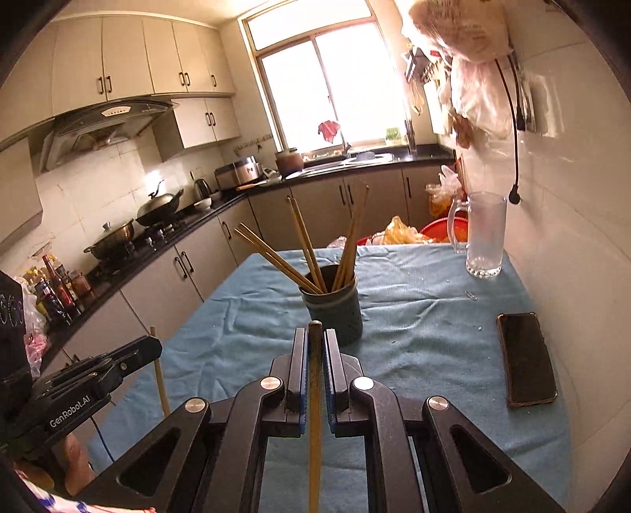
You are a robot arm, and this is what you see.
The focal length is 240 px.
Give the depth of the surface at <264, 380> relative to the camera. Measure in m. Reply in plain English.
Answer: The surface at <264, 380> is at a depth of 0.080 m.
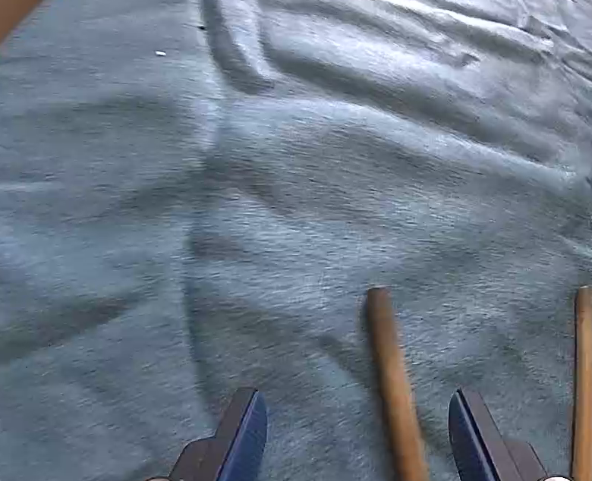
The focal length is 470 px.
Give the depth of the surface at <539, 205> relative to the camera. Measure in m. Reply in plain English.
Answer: The surface at <539, 205> is at a depth of 0.181 m.
